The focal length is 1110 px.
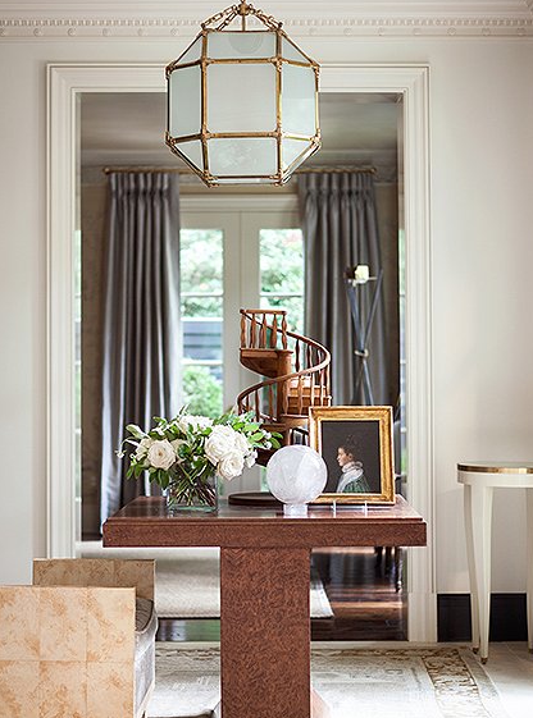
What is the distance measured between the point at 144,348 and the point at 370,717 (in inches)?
211

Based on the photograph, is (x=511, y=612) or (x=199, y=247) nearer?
(x=511, y=612)

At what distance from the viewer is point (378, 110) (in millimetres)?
7758

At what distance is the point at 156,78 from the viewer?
5307 mm

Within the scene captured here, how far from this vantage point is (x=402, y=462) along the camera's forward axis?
538cm

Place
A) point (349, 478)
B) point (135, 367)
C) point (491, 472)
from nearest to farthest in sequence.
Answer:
1. point (349, 478)
2. point (491, 472)
3. point (135, 367)

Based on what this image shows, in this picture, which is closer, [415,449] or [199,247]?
[415,449]

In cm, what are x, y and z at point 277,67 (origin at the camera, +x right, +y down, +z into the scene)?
(3, -83, 315)

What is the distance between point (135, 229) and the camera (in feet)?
29.7

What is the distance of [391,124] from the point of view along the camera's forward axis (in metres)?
8.16

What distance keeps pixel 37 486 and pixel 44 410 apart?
37cm

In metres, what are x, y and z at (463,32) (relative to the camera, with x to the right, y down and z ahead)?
(0.94, -1.57, 5.36)

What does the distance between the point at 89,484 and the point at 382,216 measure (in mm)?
3269

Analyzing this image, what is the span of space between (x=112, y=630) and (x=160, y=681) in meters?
1.34

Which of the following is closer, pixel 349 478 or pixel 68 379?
pixel 349 478

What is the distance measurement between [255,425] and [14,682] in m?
1.09

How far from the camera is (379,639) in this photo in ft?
17.3

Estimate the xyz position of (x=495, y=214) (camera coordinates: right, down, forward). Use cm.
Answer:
(109, -69, 533)

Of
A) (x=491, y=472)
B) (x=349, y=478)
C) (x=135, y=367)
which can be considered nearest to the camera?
(x=349, y=478)

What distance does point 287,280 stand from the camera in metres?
9.22

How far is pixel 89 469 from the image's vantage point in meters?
9.10

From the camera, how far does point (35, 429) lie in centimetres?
527

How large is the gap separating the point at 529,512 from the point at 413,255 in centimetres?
132
